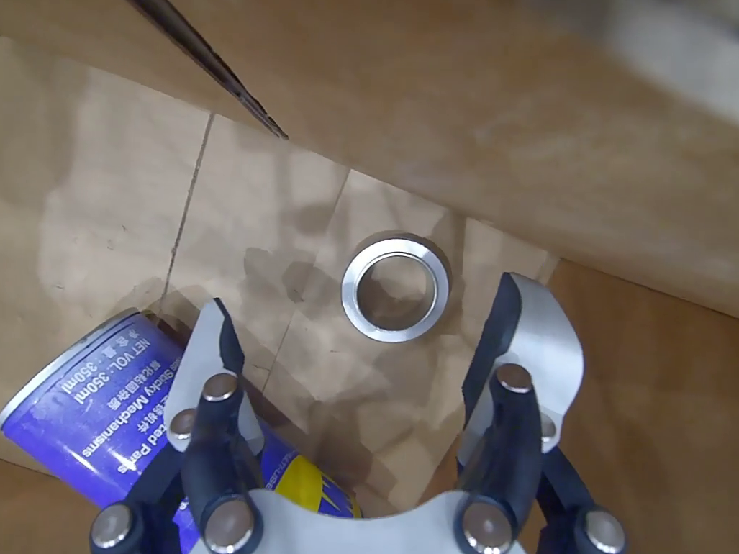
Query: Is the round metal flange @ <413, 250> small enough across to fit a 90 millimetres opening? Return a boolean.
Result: True
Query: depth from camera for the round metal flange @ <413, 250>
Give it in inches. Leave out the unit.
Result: 6.8
